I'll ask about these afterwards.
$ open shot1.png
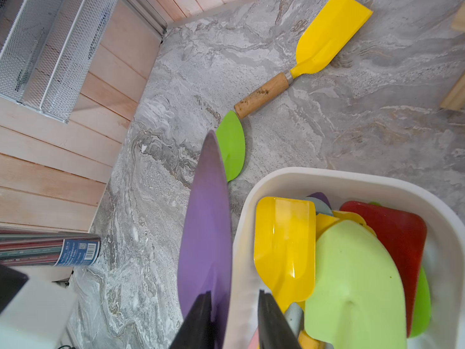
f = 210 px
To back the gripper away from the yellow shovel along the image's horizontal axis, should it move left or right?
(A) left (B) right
A
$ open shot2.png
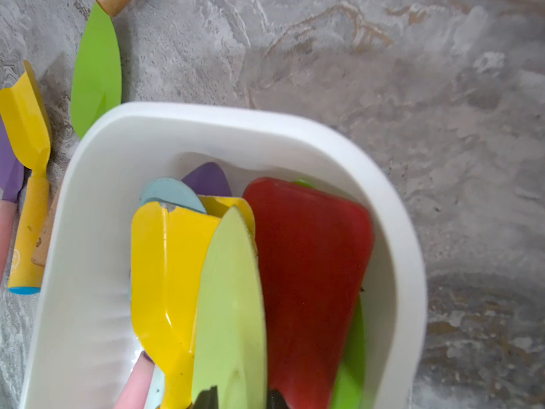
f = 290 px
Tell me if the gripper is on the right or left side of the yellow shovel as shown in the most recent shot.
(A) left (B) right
B
